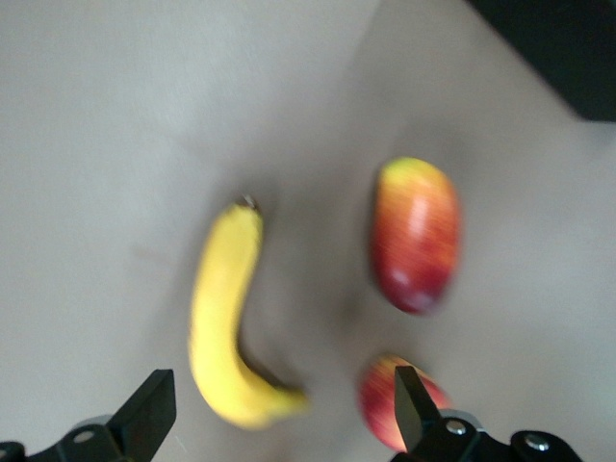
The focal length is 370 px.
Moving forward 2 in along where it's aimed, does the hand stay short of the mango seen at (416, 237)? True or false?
True.
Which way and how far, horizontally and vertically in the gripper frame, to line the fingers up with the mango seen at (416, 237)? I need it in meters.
right by 0.084, up by 0.052
